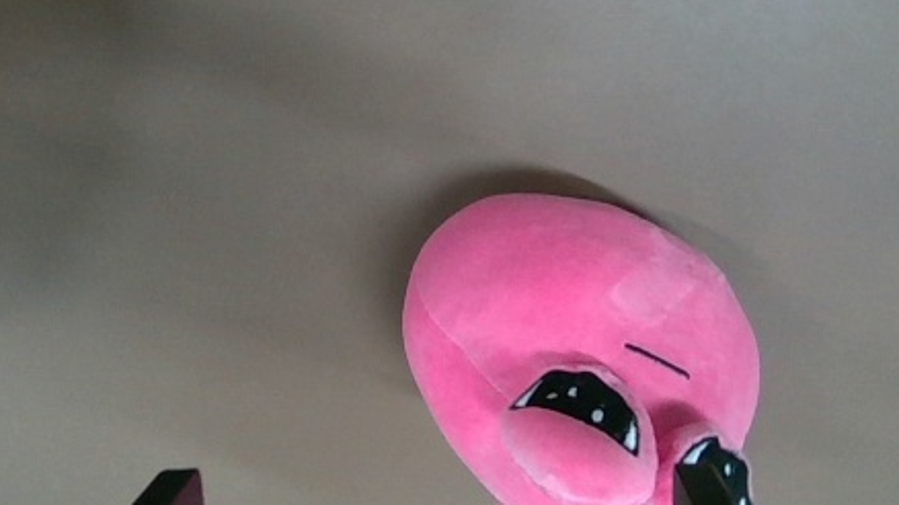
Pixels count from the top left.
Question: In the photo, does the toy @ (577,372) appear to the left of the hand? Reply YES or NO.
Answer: NO

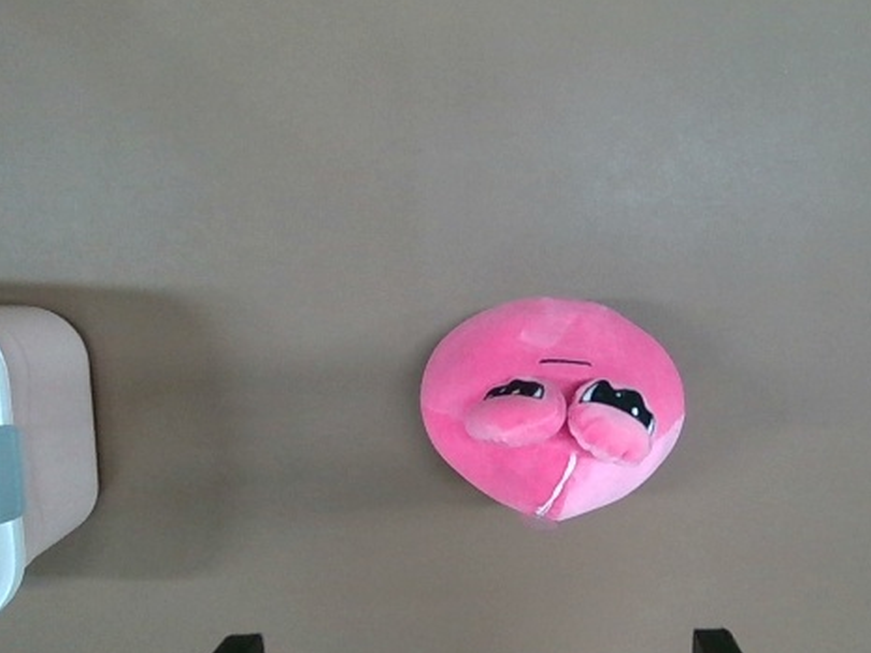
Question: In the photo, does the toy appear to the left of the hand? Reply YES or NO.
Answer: NO

